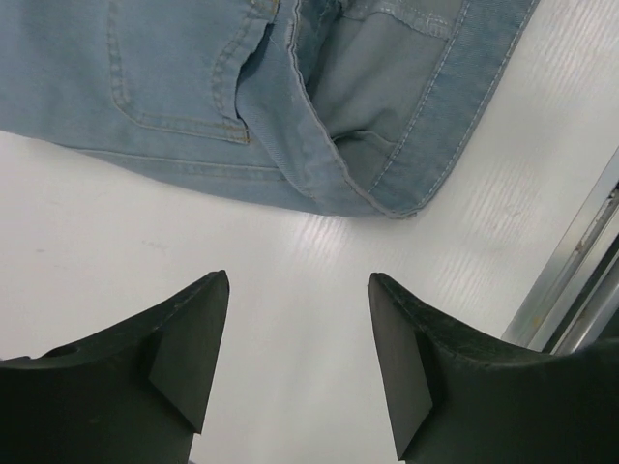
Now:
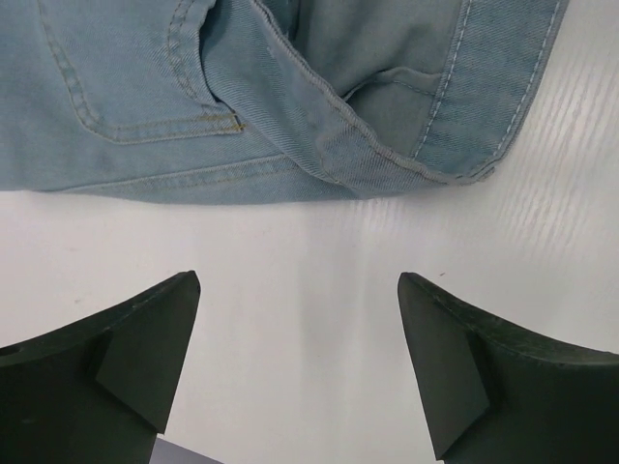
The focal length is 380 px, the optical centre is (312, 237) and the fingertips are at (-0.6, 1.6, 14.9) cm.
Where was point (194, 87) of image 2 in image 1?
[224, 103]
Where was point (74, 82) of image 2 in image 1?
[118, 68]
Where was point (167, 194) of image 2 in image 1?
[169, 175]
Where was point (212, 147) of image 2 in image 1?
[219, 148]
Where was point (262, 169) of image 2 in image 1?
[254, 175]
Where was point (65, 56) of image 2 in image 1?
[117, 47]
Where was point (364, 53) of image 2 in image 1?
[348, 115]
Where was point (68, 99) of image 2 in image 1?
[107, 79]
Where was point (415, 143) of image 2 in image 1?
[369, 184]
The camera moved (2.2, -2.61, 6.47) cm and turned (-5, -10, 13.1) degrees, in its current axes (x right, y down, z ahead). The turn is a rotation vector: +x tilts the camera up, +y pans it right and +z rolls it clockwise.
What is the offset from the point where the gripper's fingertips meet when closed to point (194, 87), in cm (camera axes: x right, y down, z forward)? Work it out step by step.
Same point in image 1: (224, 103)
Lens distortion: small
With the camera's turn undone = (224, 103) rotated by (5, 10, -13.1) degrees = (258, 86)
Shift in x = 258 − 194 = 64 px
Pixels from centre = 258 − 312 = -54 px
Depth = (focal length × move right − pixels from centre × move ahead) ÷ shift = (380 × 2.2 − (-54) × 6.47) ÷ 64 = (836 − (-349.38)) ÷ 64 = 1185.38 ÷ 64 = 18.5 cm
Right of the camera = (x − centre x) × depth ÷ focal length = (194 − 312) × 18.5 ÷ 380 = -5.7 cm
Down from the camera = (y − centre y) × depth ÷ focal length = (87 − 237) × 18.5 ÷ 380 = -7.3 cm
Offset = (right, down, depth) − fingertips = (-5.7, -7.3, 18.5) − (-0.6, 1.6, 14.9) = (-5.1, -8.9, 3.6) cm
Would the fingertips close on that exact spot? no
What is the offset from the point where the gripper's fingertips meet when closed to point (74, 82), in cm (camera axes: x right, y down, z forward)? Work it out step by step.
Same point in image 1: (118, 68)
Lens distortion: small
With the camera's turn undone = (118, 68) rotated by (5, 10, -13.1) degrees = (155, 82)
Shift in x = 155 − 74 = 81 px
Pixels from centre = 155 − 312 = -157 px
Depth = (focal length × move right − pixels from centre × move ahead) ÷ shift = (380 × 2.2 − (-157) × 6.47) ÷ 81 = (836 − (-1015.79)) ÷ 81 = 1851.79 ÷ 81 = 22.9 cm
Right of the camera ≈ -14.5 cm
Down from the camera ≈ -9.5 cm
Offset = (right, down, depth) − fingertips = (-14.5, -9.5, 22.9) − (-0.6, 1.6, 14.9) = (-13.9, -11.1, 8.0) cm
Would the fingertips close on that exact spot? no
